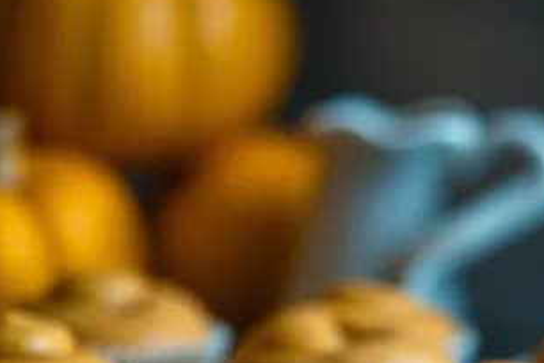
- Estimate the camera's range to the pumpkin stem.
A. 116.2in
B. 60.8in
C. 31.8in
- C
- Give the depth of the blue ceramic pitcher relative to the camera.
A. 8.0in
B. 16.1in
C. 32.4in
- C
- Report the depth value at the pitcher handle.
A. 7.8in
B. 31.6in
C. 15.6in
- B
